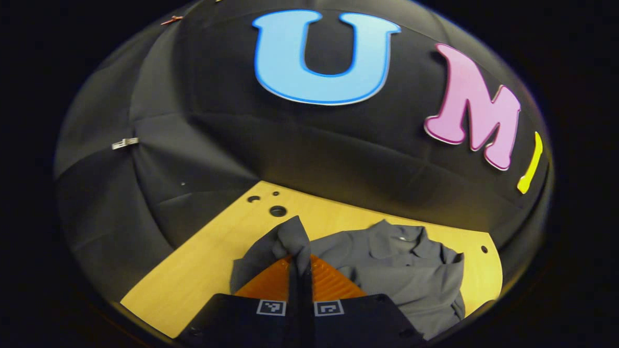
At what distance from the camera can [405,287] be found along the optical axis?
9.39 inches

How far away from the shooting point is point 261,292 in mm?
71

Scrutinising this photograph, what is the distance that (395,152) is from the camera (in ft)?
1.157

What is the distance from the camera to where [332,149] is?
1.324 feet

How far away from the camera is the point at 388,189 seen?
42.9cm

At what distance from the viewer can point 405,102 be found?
277 mm

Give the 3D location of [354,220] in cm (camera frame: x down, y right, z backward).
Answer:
(15.2, 13.2, -45.8)

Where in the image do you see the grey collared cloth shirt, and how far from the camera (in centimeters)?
(406, 275), 27.0 centimeters

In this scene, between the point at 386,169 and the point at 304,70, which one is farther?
the point at 386,169

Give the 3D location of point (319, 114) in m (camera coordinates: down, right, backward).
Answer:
(-0.152, 0.023, -0.352)

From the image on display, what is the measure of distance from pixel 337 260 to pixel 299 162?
30.3 cm

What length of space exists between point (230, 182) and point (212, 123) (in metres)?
0.249

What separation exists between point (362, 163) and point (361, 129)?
0.327 ft

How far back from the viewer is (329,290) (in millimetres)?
77

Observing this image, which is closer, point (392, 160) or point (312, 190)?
point (392, 160)

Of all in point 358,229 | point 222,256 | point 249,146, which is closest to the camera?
point 222,256

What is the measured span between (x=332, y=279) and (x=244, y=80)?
0.458m

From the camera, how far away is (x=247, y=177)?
1.875ft
